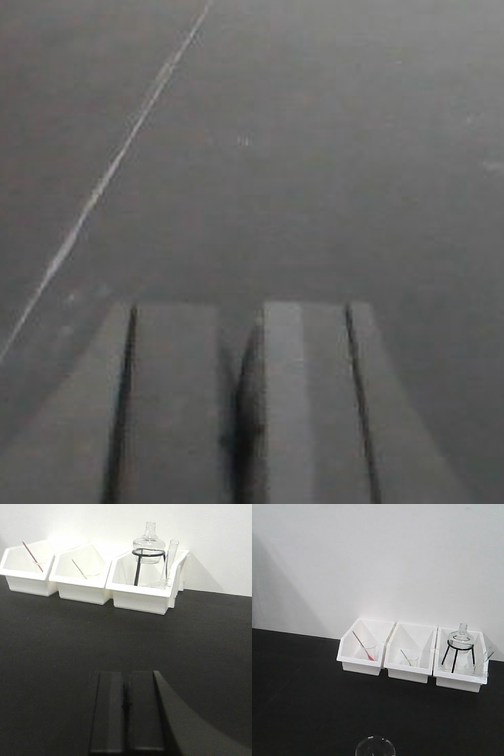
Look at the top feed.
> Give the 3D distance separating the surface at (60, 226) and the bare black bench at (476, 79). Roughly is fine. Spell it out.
One hundred eighty-seven millimetres.
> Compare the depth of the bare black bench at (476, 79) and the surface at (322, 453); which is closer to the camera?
The surface at (322, 453).
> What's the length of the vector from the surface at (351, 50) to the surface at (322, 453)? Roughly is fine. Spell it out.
Three hundred eighty-four millimetres.
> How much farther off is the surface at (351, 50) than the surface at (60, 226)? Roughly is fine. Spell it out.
Eighty-three millimetres.
